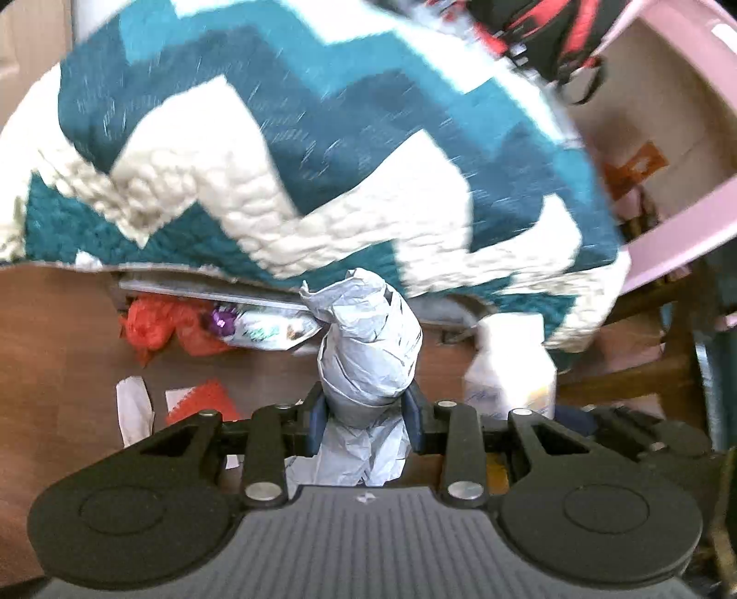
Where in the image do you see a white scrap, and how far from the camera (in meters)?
134,410, 0.39 metres
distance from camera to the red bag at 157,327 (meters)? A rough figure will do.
0.42
